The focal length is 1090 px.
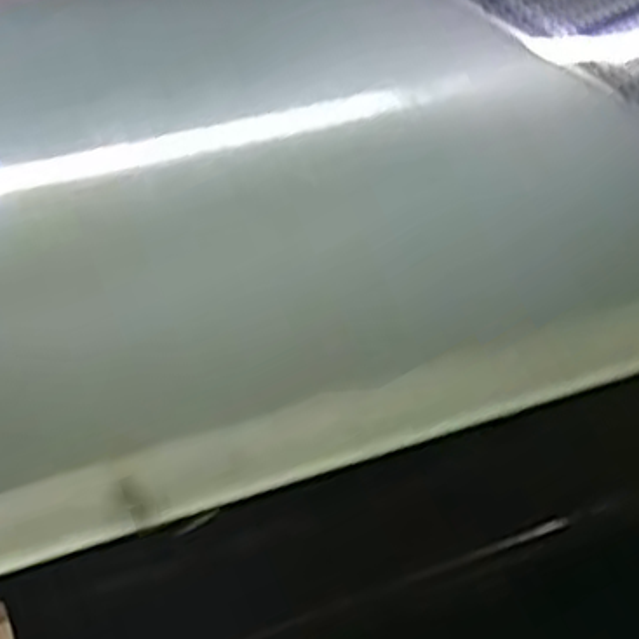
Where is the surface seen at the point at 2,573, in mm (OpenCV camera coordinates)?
(-106, 84, 365)

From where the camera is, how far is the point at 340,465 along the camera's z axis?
1.350ft

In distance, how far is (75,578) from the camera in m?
0.398

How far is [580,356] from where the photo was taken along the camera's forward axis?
1.521 feet

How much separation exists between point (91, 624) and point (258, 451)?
0.101 m

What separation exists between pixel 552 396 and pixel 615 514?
0.971m

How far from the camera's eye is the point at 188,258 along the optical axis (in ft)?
1.463

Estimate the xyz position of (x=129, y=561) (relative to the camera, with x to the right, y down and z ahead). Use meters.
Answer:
(-0.069, 0.088, 0.402)

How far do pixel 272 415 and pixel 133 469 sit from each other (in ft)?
0.191

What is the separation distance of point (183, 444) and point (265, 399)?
0.120ft

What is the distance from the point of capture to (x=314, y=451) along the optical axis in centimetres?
41.1

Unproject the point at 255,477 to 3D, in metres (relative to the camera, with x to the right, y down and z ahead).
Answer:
(-0.024, 0.057, 0.400)

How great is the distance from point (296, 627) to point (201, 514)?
0.505 ft

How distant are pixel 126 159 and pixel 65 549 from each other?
0.608 meters

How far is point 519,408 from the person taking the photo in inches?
17.20

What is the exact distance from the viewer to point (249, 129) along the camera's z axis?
95.9 centimetres

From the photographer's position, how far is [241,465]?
40.2 centimetres

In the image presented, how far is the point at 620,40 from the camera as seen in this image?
1.122 m
